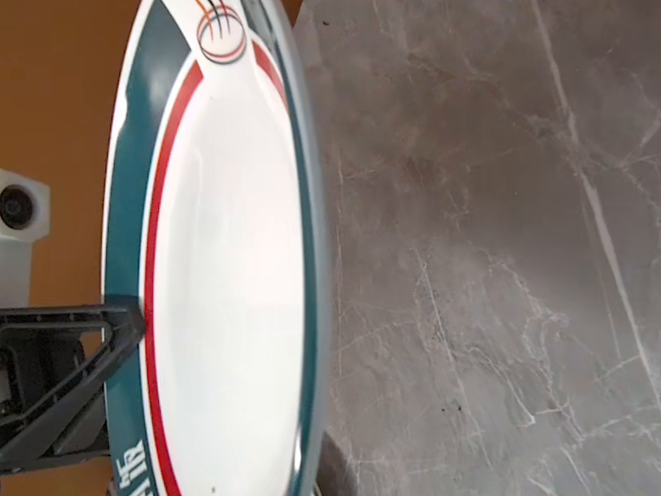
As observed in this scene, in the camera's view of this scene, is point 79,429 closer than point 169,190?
No

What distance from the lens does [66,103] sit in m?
0.59

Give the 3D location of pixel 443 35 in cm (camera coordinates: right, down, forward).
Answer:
(8.6, -14.7, 43.5)

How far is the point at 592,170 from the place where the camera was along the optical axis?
0.31m

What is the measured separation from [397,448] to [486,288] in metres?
0.12

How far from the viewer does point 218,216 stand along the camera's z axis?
0.697ft

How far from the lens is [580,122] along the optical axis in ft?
1.06

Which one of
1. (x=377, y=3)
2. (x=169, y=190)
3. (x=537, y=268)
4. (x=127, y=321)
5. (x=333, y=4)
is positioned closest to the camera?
(x=169, y=190)

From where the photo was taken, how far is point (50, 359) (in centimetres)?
28.8

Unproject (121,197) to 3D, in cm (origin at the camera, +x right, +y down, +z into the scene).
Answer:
(-8.8, -2.0, 26.4)

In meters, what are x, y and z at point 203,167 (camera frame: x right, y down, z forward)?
(-0.044, -0.027, 0.218)

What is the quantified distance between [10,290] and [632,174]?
0.33 m

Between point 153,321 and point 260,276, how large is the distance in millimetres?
86

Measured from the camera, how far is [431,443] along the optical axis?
1.147ft

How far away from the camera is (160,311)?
0.25 metres

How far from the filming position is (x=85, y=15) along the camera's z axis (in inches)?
22.76

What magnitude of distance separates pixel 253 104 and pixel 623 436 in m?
0.22

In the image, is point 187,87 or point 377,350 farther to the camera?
point 377,350

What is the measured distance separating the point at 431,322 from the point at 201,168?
20.5 cm

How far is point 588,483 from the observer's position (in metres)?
0.27

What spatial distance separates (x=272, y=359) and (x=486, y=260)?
0.678 ft

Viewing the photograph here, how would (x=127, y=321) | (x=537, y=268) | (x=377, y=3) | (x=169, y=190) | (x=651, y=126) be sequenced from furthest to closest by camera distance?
(x=377, y=3)
(x=537, y=268)
(x=651, y=126)
(x=127, y=321)
(x=169, y=190)
